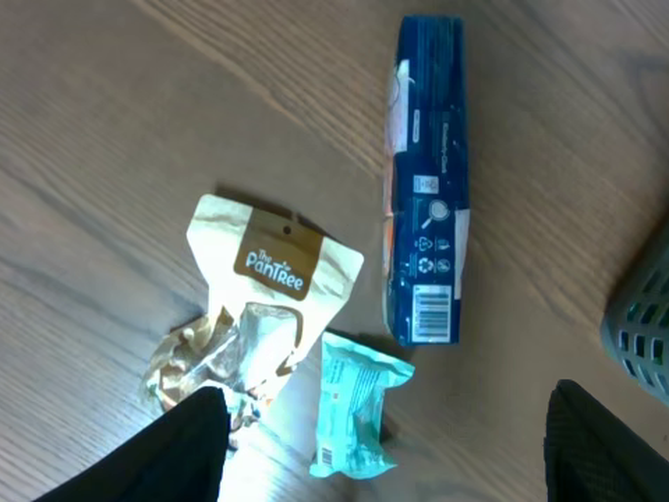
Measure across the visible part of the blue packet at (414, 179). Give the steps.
True size ≈ 6.7 cm
Opposite edges: (386, 179), (467, 181)
Size in the image = sqrt((467 - 386)^2 + (181 - 179)^2) = 81 px
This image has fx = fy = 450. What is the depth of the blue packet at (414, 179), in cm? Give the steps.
Distance = focal length * true size / size in the image = 450 * 6.7 / 81 = 37.2 cm
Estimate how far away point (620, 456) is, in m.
0.062
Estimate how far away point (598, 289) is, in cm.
45.6
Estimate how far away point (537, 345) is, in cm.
44.9
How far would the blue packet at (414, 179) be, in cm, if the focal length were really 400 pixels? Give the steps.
Distance = focal length * true size / size in the image = 400 * 6.7 / 81 = 33.1 cm
